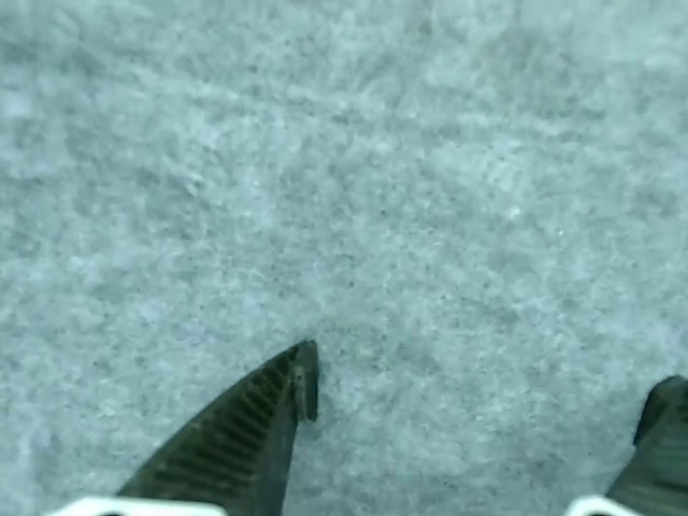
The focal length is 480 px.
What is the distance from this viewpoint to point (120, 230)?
11.5cm

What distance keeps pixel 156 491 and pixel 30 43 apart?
9.9 cm

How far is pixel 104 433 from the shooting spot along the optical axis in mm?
123

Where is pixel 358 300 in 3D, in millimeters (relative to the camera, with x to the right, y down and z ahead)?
(0, 10, 117)

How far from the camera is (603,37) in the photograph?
0.348ft

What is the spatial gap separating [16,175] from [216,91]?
0.05 m

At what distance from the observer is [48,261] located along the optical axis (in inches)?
4.57

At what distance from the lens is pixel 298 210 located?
11.3 cm

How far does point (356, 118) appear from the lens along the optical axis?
11.0 cm

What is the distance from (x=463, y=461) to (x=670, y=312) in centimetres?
6.2

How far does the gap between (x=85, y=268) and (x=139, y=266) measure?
0.042 ft

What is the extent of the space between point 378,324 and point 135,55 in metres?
0.08

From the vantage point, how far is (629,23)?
4.16 inches

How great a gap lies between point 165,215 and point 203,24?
0.04 m

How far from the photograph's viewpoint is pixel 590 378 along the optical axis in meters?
0.12

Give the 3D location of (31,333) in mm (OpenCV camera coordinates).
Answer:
(-80, 18, 119)

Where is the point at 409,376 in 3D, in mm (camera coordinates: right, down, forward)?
(13, 29, 120)

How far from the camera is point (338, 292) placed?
11.6cm
